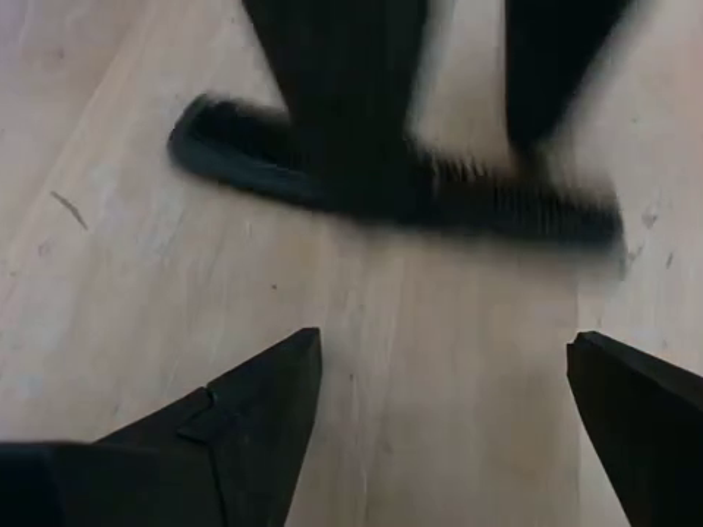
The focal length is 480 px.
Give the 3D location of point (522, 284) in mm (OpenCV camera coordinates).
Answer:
(45, 6, 120)

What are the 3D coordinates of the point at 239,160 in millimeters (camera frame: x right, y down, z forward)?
(-29, -27, 127)

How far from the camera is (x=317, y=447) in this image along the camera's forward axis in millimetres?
101

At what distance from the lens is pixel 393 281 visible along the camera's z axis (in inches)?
4.63

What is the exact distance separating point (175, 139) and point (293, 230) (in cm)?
4.0

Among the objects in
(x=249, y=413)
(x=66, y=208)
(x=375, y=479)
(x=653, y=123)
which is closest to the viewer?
(x=249, y=413)

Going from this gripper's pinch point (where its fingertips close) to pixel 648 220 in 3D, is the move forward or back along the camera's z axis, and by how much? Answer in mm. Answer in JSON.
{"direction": "forward", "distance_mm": 24}

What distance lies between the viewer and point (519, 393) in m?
0.11

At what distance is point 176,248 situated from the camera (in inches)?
4.62

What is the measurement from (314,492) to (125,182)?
0.09 meters

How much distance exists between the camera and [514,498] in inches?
3.88

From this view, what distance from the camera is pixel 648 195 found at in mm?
135

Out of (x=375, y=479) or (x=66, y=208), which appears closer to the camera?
(x=375, y=479)

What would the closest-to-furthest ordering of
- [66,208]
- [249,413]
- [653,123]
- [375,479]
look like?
[249,413] → [375,479] → [66,208] → [653,123]

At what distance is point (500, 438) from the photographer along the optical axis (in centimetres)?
10.4

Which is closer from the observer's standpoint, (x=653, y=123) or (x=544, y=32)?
(x=544, y=32)

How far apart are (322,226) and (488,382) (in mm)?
56

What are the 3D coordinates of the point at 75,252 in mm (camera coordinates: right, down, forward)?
(-63, -2, 115)

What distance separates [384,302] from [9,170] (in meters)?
0.10

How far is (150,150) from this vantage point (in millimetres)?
128

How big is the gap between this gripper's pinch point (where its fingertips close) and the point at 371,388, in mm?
19

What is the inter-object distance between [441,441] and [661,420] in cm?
4.6

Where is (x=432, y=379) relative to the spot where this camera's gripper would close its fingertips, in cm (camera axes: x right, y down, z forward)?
(-0.2, 0.8, 0.1)

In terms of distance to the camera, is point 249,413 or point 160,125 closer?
point 249,413

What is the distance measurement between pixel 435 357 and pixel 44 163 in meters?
0.11

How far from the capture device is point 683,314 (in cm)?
12.0

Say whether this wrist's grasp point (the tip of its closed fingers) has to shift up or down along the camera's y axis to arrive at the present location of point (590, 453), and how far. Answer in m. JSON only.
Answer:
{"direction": "down", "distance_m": 0.025}
